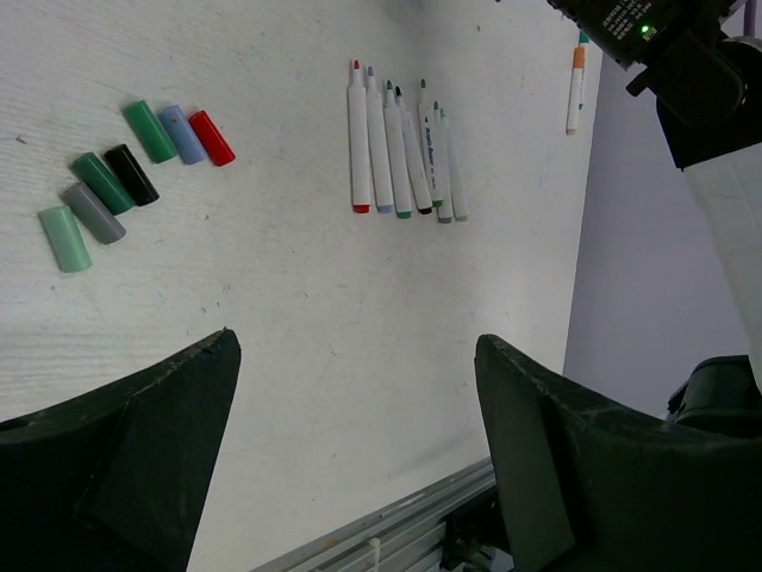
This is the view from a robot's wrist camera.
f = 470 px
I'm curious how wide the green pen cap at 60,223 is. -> Roughly 1.4 centimeters.
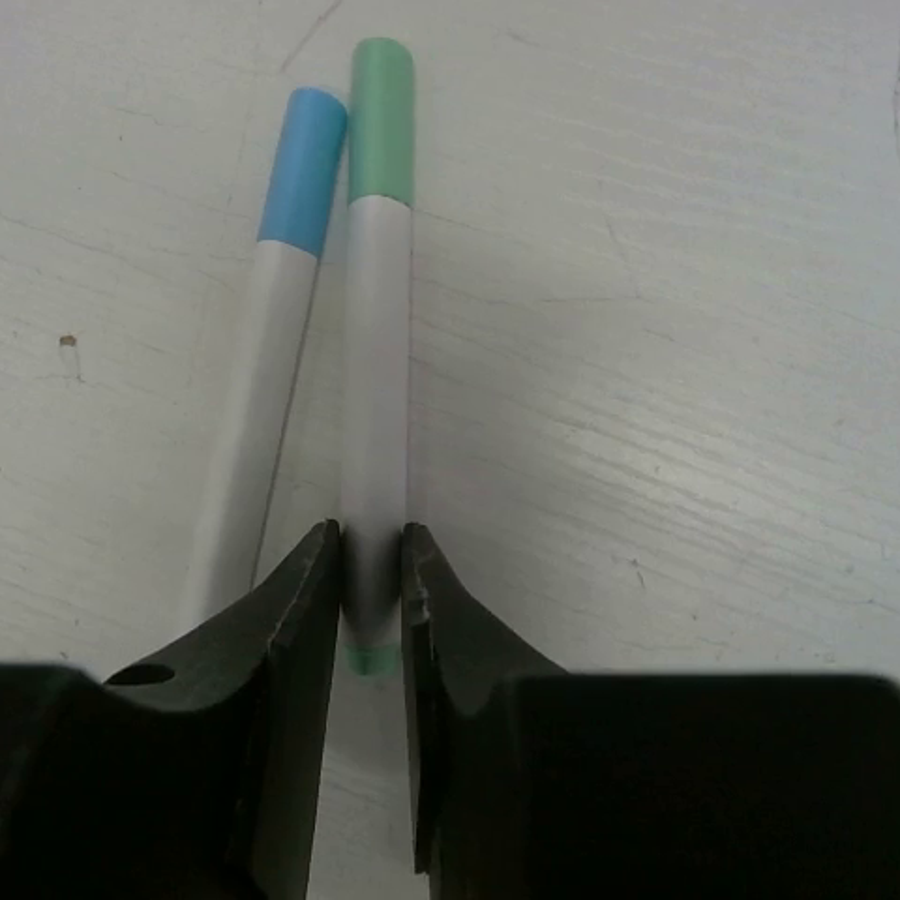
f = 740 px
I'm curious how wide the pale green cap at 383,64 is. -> Roughly 1.2 centimeters.
